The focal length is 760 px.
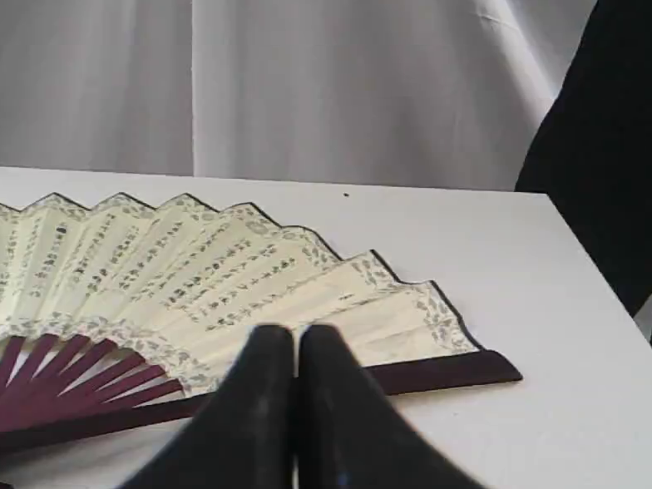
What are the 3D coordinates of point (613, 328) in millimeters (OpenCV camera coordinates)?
(189, 55, 517)

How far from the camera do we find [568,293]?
55.0 cm

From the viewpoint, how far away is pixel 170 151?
1463 millimetres

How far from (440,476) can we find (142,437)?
13.81 inches

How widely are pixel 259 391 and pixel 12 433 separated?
313 millimetres

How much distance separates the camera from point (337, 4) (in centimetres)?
132.8

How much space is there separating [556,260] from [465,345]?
0.148 meters

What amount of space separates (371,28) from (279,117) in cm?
23.4

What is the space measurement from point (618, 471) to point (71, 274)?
1.184 ft

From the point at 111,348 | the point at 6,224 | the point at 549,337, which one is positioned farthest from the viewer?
the point at 6,224

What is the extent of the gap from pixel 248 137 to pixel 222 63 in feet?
0.483

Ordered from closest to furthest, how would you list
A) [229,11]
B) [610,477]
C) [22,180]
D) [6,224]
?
1. [610,477]
2. [6,224]
3. [22,180]
4. [229,11]

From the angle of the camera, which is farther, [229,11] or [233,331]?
[229,11]

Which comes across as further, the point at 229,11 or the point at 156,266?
the point at 229,11

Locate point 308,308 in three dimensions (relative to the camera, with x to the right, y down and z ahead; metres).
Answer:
(-0.012, 0.042, 0.511)

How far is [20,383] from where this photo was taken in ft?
1.364

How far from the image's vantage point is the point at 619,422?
1.432 feet

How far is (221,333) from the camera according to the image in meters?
0.477

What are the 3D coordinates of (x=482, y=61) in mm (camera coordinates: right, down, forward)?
(285, -332, 1379)

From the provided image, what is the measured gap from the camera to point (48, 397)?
0.402 meters

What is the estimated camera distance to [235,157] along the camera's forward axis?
4.746ft

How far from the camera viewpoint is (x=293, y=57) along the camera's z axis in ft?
4.485

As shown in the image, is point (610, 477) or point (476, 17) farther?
point (476, 17)
